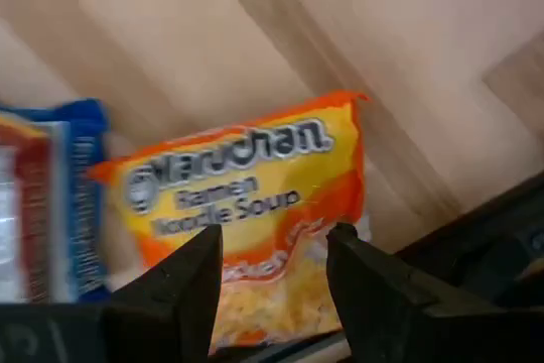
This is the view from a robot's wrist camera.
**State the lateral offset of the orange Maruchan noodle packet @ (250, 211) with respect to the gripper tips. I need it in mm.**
left: 8 millimetres

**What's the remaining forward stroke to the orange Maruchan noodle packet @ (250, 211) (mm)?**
31 millimetres

